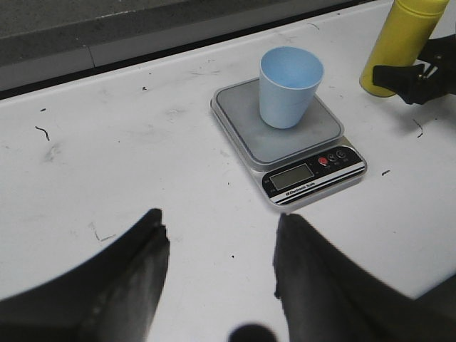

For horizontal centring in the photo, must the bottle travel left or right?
left

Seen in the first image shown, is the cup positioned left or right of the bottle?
left

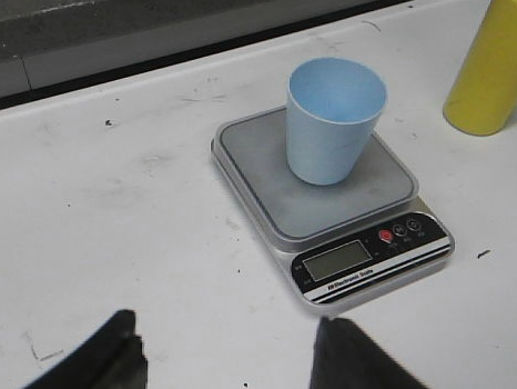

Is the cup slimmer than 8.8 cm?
yep

